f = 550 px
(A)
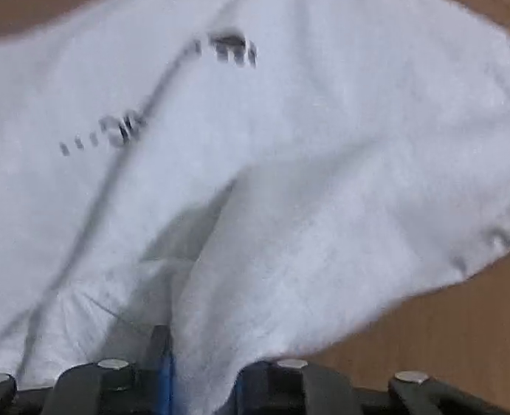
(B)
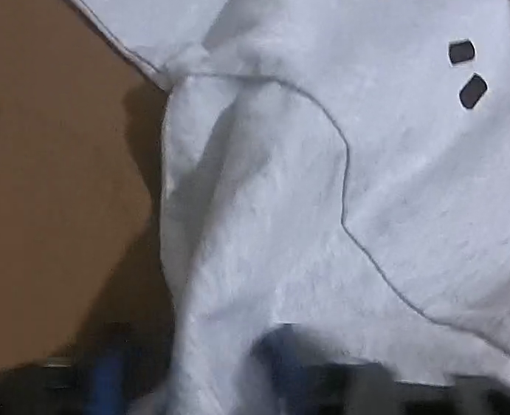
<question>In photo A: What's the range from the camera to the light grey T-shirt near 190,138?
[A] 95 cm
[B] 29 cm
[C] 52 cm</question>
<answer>B</answer>
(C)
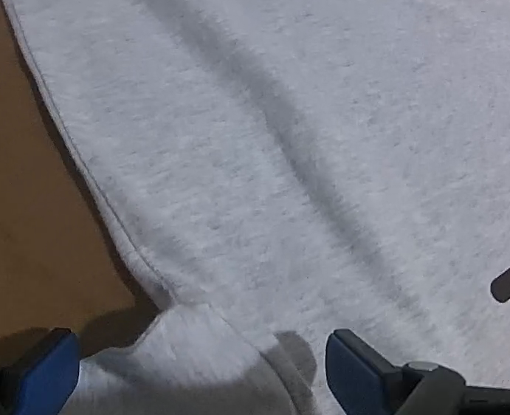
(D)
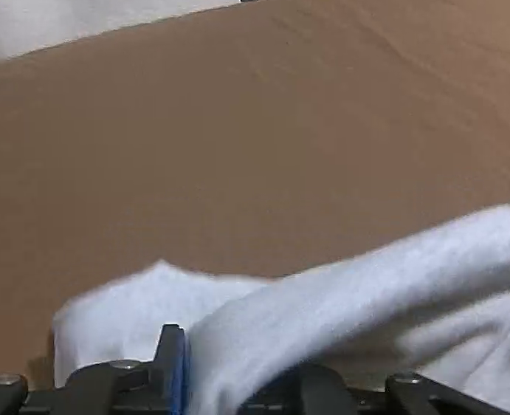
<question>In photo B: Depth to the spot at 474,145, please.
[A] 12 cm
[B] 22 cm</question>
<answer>B</answer>
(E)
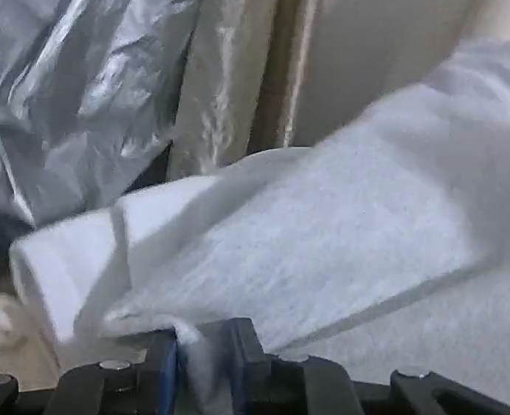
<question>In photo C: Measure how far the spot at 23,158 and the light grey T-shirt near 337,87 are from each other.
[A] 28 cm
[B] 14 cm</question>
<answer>B</answer>
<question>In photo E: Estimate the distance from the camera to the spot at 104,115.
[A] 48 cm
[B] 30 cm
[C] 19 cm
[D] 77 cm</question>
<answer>D</answer>
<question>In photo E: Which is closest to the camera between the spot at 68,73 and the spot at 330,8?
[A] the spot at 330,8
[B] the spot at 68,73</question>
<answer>B</answer>
